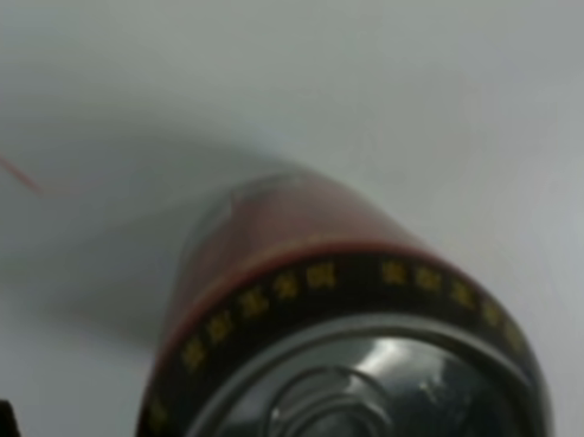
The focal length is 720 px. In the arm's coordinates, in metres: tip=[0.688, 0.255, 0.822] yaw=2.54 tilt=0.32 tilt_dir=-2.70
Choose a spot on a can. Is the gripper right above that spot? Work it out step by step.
Can: pixel (334, 362)
Going straight down, the gripper lands at: (279, 292)
Gap right in the picture ~ -0.005 m (as if seen from straight overhead; perspective puts the point's pixel right of the landing spot)
Gap up in the picture ~ 0.017 m (as if seen from straight overhead; perspective puts the point's pixel below the landing spot)
Picture right, in the arm's axes = (cos(yaw), sin(yaw)) = (cos(2.54), sin(2.54)) = (-0.824, 0.566)
Picture up, in the arm's axes = (-sin(yaw), cos(yaw)) = (-0.566, -0.824)
Move = gap right * picture right + gap up * picture up = -0.005 * (-0.824, 0.566) + 0.017 * (-0.566, -0.824) = (-0.006, -0.017) m
Target = tip + move = (0.688, 0.255) + (-0.006, -0.017) = (0.682, 0.238) m
Distance to move = sqrt((-0.006)**2 + (-0.017)**2) = 0.018 m
Lined up (within 0.02 m)? 0.018 < 0.02, so yes
